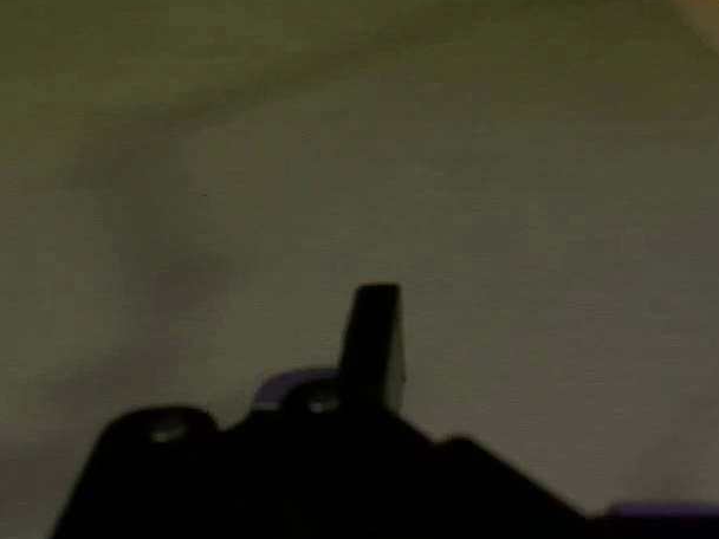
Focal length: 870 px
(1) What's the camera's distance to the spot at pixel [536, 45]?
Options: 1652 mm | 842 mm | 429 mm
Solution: 842 mm
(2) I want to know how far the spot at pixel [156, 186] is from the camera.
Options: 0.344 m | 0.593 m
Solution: 0.593 m
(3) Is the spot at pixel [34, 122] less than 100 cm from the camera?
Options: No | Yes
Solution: Yes
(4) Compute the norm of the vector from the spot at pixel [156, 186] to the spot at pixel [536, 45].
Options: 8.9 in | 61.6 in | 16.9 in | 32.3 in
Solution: 16.9 in
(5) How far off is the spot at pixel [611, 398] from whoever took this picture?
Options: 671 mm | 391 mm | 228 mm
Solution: 391 mm
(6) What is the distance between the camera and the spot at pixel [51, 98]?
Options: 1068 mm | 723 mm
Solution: 723 mm
